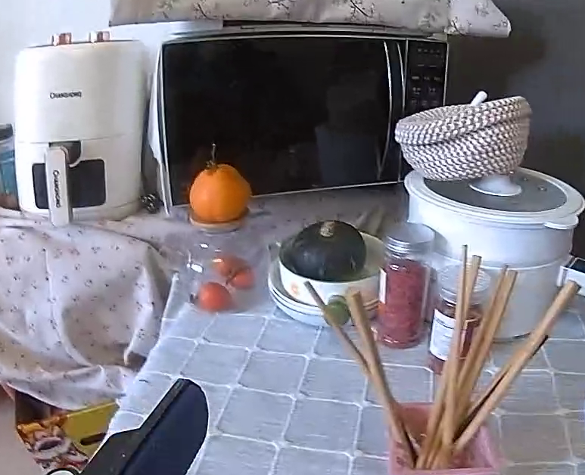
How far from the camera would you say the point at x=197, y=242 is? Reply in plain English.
That's 631 mm.

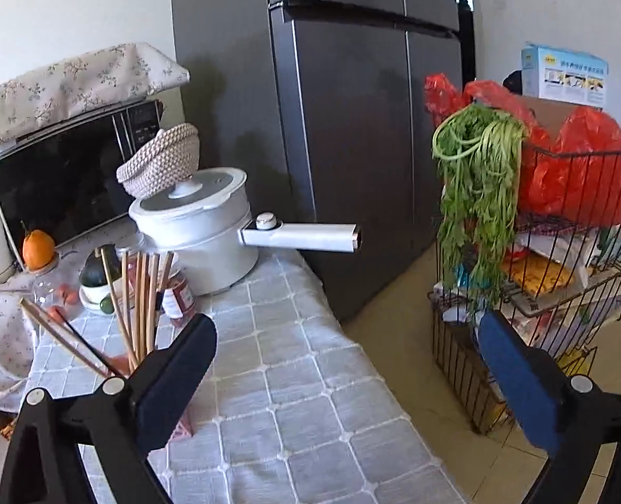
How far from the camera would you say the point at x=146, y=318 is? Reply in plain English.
That's 348 mm.

